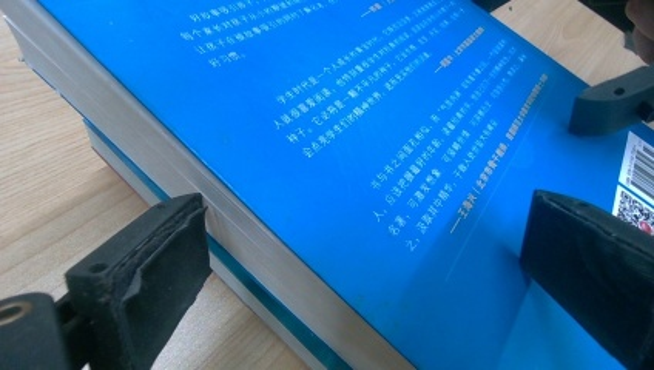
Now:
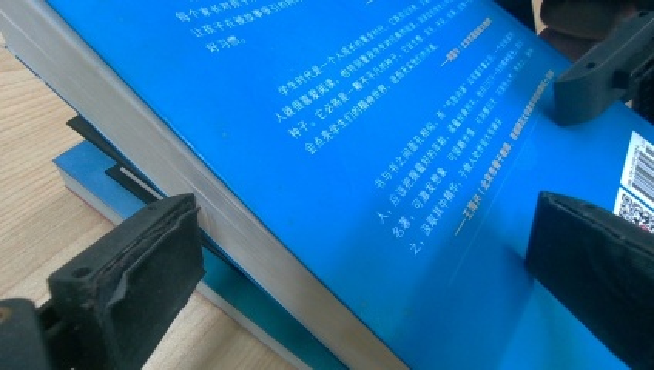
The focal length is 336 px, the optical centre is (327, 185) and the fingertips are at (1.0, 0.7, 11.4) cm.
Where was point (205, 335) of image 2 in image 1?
[223, 325]
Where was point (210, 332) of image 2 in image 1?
[227, 322]
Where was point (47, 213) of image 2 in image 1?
[82, 196]
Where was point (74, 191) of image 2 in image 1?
[111, 165]
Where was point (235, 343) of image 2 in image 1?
[249, 333]
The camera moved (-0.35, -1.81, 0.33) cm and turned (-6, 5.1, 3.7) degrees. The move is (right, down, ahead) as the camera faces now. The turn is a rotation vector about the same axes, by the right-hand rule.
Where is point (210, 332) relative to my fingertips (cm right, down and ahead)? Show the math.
In image 1: (227, 322)
Lens distortion: small
Without the rotation = (227, 322) rotated by (6, -5.1, -3.7) degrees = (206, 293)
Parallax in y = 293 - 332 = -39 px
Pixels from centre = 293 - 185 = 108 px
Depth = (focal length · move down - pixels from centre · move ahead) / parallax = (336 · (-1.81) - 108 · 0.33) / (-39) = (-608.16 - 35.64) / (-39) = -643.8 / (-39) = 16.5 cm
Right of the camera = (x - centre x) · depth / focal length = (210 - 327) · 16.5 / 336 = -5.7 cm
Down from the camera = (y - centre y) · depth / focal length = (332 - 185) · 16.5 / 336 = 7.2 cm
From the fingertips = (right, down, depth) - fingertips = (-5.7, 7.2, 16.5) - (1.0, 0.7, 11.4) = (-6.7, 6.5, 5.1) cm
Between the fingers? no
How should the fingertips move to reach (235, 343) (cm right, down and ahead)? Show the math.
In image 1: (249, 333)
Lens distortion: small
Without the rotation = (249, 333) rotated by (6, -5.1, -3.7) degrees = (229, 301)
Parallax in y = 301 - 343 = -42 px
Pixels from centre = 301 - 185 = 116 px
Depth = (focal length · move down - pixels from centre · move ahead) / parallax = (336 · (-1.81) - 116 · 0.33) / (-42) = (-608.16 - 38.28) / (-42) = -646.44 / (-42) = 15.4 cm
Right of the camera = (x - centre x) · depth / focal length = (235 - 327) · 15.4 / 336 = -4.2 cm
Down from the camera = (y - centre y) · depth / focal length = (343 - 185) · 15.4 / 336 = 7.2 cm
From the fingertips = (right, down, depth) - fingertips = (-4.2, 7.2, 15.4) - (1.0, 0.7, 11.4) = (-5.2, 6.5, 4.0) cm
Between the fingers? no
